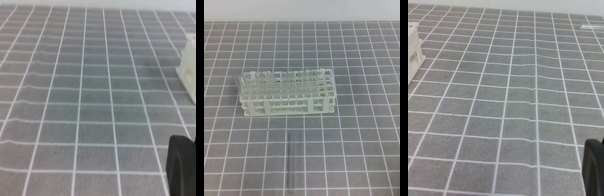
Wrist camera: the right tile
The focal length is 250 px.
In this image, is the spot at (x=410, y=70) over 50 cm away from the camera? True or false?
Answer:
False
